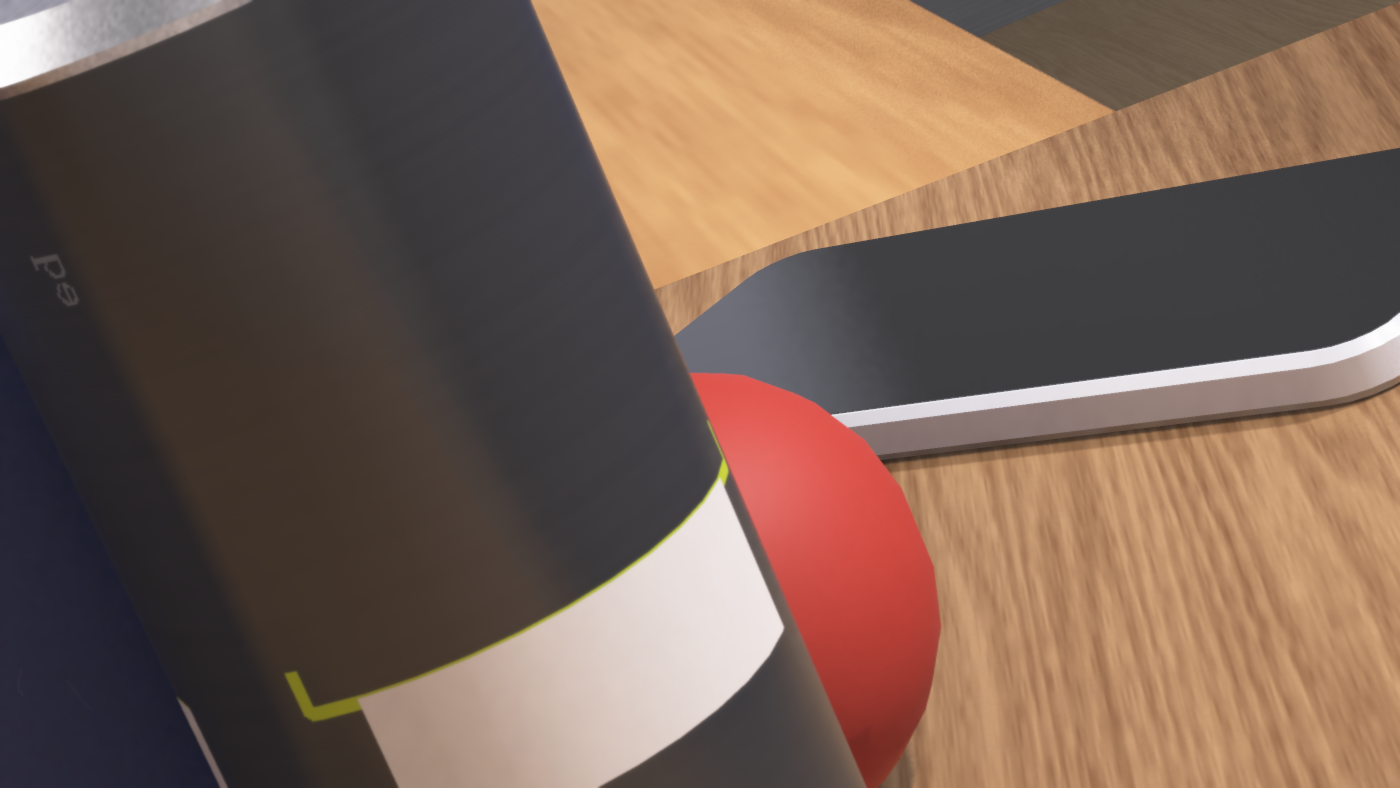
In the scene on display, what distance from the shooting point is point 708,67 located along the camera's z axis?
854 mm

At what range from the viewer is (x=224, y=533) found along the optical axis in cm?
30.0

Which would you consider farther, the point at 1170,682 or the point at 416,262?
the point at 1170,682

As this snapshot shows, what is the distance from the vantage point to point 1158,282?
21.12 inches

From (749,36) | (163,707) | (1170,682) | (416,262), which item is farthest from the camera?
(749,36)

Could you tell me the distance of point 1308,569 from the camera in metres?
0.439

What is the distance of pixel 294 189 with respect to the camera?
0.289m

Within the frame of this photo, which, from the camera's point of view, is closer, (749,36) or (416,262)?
(416,262)

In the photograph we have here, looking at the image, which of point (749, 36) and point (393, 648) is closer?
point (393, 648)

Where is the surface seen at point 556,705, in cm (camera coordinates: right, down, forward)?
(-1.2, 2.6, 30.3)

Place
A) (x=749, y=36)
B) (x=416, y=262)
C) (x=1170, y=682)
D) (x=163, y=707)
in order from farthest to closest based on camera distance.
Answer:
1. (x=749, y=36)
2. (x=1170, y=682)
3. (x=163, y=707)
4. (x=416, y=262)

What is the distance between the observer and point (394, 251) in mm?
293

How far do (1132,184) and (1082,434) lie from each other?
116mm

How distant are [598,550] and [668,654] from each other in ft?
0.038

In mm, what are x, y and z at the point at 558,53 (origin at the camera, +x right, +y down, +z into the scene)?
(-37, -88, 943)

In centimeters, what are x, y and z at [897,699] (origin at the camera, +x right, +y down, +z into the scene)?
(2.2, 3.4, 40.6)

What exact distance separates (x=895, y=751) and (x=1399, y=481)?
8.2 cm

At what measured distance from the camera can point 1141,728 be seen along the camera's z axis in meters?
0.416

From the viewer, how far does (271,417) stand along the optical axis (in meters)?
0.294

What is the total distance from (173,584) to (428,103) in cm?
4.7

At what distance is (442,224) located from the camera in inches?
11.60

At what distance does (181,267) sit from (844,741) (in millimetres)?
80

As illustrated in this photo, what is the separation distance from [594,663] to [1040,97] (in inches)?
16.42
